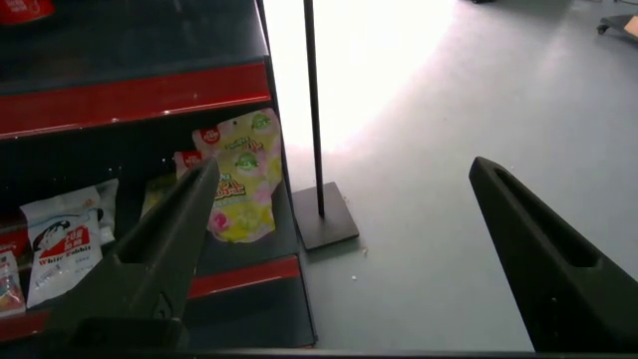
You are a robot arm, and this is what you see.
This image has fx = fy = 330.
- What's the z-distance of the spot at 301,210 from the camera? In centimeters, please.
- 131.6 centimeters.
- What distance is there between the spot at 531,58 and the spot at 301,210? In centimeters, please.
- Close to 187.6 centimeters.
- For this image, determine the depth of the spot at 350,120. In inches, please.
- Roughly 68.5 inches.
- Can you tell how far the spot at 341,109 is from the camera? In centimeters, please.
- Its depth is about 180.0 centimeters.
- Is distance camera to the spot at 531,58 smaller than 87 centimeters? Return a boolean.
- false
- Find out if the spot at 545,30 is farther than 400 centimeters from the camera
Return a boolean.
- false
